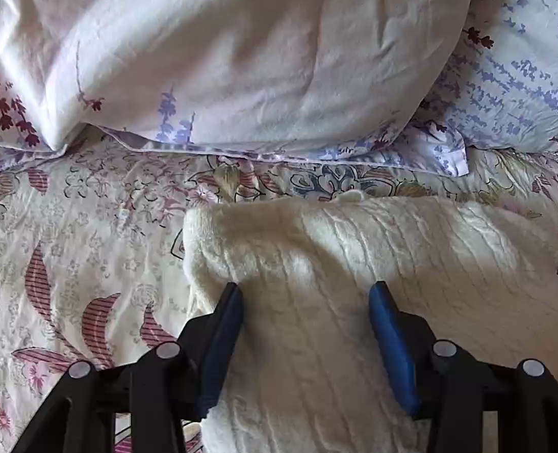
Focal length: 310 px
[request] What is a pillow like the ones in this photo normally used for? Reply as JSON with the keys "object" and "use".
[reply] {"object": "pillow", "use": "resting the head on while lying down"}
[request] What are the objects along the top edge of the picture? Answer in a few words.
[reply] Pillows with floral covers
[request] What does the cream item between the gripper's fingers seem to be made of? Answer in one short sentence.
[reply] It seems to be made of a soft, knitted fabric.
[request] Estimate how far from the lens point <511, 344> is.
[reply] 4.1 inches
